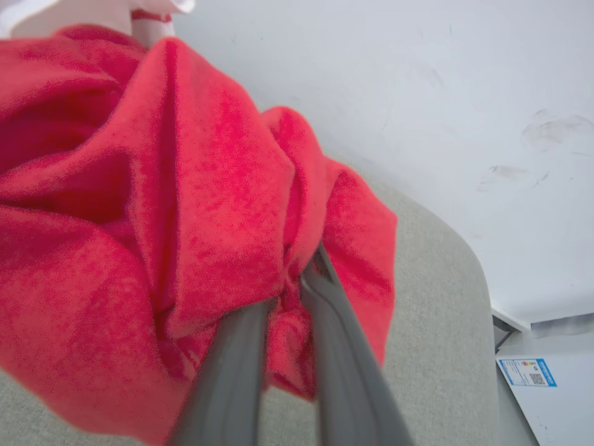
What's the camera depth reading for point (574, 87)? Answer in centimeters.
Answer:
I'd estimate 37.6 cm.
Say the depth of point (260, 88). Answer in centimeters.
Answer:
49.8 cm.
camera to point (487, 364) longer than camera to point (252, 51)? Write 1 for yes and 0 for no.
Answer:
0
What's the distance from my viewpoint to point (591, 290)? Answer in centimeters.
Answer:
I'd say 65.3 cm.
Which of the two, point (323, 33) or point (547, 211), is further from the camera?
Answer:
Point (547, 211) lies farther out.
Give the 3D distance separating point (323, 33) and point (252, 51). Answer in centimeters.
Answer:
~11.2 cm
